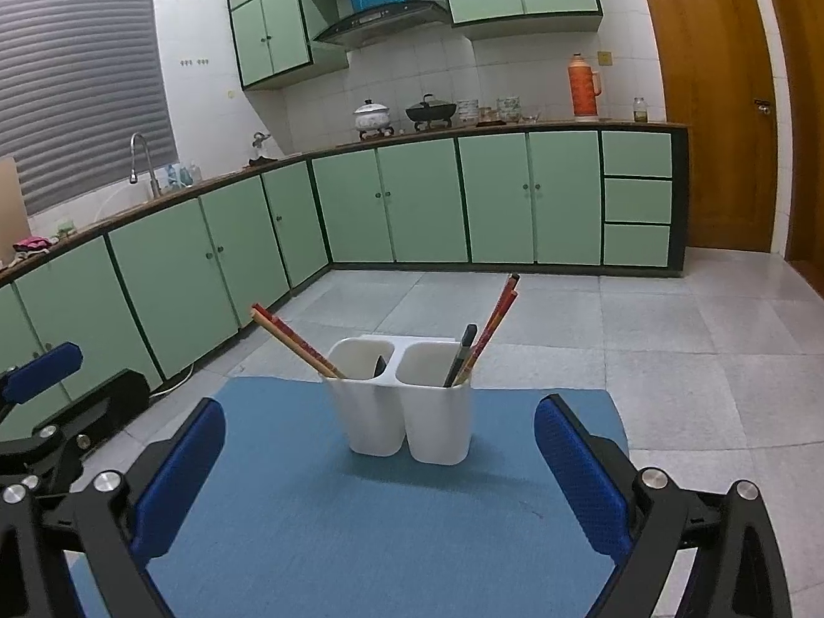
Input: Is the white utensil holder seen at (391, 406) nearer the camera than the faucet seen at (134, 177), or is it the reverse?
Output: the white utensil holder
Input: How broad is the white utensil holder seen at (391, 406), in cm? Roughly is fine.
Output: ~14cm
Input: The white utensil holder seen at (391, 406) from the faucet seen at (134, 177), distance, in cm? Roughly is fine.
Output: ~175cm
